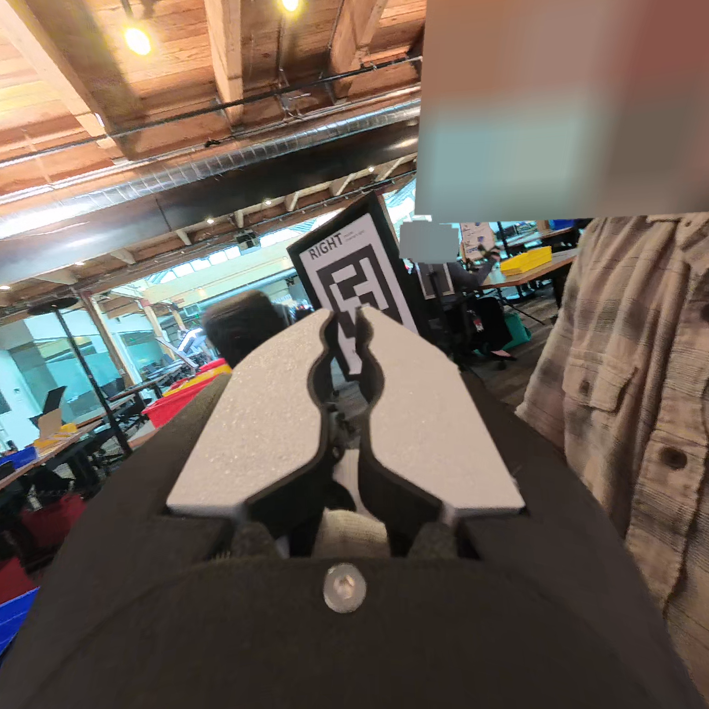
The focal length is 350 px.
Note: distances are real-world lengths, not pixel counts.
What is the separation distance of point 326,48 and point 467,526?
4854 mm

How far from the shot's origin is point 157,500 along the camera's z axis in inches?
2.53

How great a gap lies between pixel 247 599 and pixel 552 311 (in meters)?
4.48

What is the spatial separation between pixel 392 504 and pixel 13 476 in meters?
3.35

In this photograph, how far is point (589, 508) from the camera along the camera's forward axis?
0.07 metres

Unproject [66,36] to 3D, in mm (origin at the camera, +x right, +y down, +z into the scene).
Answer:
(-2097, -2312, 2436)

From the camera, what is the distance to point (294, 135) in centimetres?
369.8

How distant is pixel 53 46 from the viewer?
7.640ft

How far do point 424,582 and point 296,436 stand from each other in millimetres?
37

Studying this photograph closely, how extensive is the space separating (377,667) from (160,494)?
4.5 cm

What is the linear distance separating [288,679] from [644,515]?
26.6 cm

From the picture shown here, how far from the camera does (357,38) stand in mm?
3162

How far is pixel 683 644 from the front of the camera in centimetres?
19.3

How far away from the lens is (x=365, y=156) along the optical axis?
4.47 meters

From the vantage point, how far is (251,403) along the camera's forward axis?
0.09 meters

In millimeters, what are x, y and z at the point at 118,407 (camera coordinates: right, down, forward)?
(-3027, 660, 4489)

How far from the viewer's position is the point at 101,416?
12.547 ft

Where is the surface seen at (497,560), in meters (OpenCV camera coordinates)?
(0.022, 0.032, 0.057)
